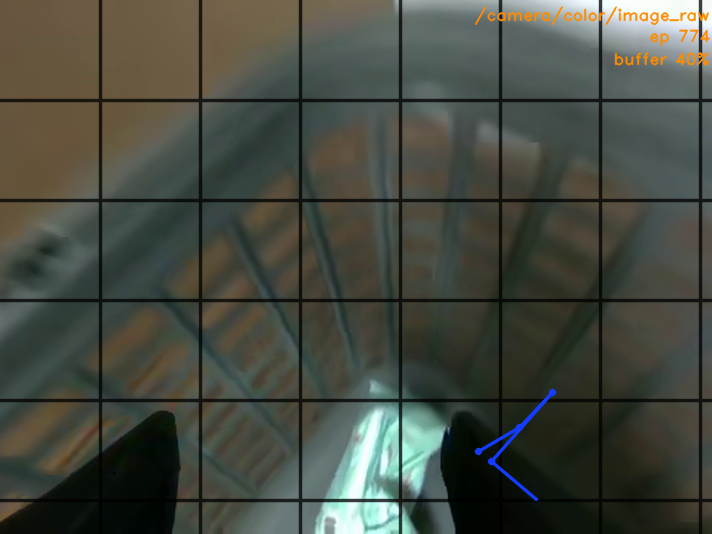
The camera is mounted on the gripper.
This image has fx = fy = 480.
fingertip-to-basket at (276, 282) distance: 0.121 m
